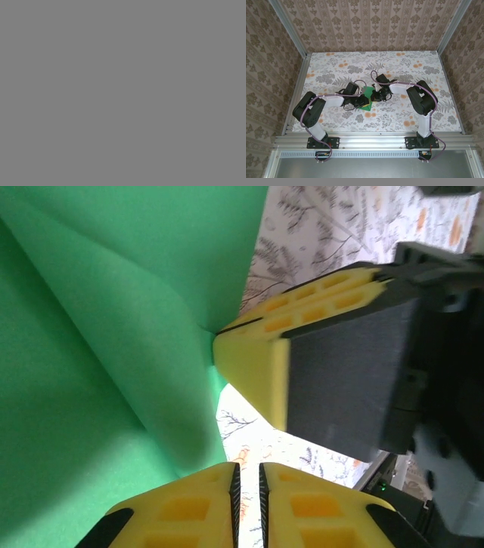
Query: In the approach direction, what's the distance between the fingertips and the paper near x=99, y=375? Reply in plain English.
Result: Close to 0.8 centimetres.
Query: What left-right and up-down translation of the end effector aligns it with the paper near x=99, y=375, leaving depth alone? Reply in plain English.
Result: Approximately 4.5 centimetres left and 3.1 centimetres up.
